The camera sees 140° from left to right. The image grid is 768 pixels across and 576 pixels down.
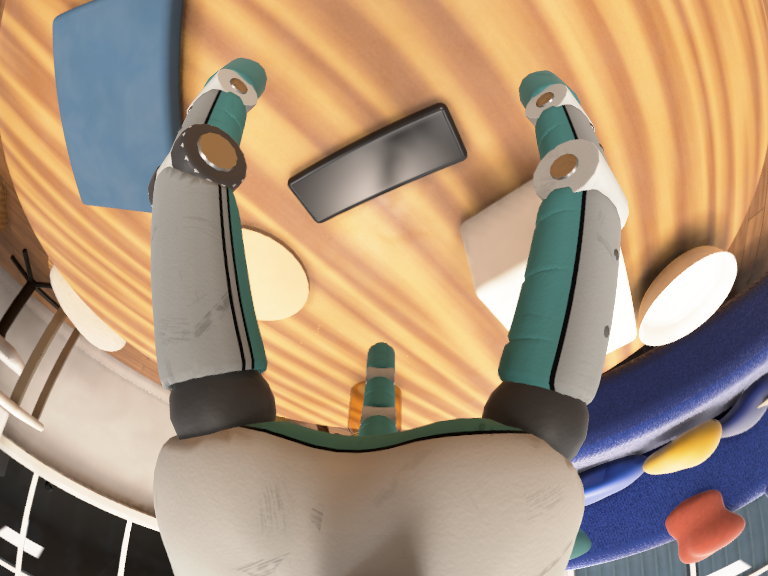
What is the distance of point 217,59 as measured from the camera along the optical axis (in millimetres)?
167

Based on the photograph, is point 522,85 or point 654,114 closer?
point 522,85

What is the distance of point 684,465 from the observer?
0.750 metres

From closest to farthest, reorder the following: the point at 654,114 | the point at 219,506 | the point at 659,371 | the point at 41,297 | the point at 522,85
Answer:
the point at 219,506 → the point at 522,85 → the point at 654,114 → the point at 659,371 → the point at 41,297

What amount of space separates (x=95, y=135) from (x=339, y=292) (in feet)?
0.991

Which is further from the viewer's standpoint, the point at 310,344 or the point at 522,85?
the point at 310,344

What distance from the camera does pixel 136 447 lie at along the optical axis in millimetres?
1482

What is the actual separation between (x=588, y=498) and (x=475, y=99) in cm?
188.7

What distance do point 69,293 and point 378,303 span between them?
0.952 m

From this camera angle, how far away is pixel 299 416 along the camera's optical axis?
2.026 ft

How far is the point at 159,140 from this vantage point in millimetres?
185

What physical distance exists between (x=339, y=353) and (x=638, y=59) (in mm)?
473

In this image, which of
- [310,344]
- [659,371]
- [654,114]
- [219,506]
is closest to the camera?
[219,506]

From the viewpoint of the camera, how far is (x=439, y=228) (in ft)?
0.904

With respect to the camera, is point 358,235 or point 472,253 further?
point 358,235

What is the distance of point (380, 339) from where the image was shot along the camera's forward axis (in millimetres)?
398

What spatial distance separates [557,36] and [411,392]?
50.9 cm

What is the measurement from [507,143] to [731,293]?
6.557 ft

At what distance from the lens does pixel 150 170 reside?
203mm

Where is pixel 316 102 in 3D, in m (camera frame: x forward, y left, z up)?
(0.198, 0.049, 0.135)

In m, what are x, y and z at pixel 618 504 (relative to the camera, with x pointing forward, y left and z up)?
(1.134, -1.345, -1.242)

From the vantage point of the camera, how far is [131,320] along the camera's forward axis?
40.7 centimetres

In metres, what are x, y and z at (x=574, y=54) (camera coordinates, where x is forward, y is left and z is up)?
(0.154, -0.139, 0.170)
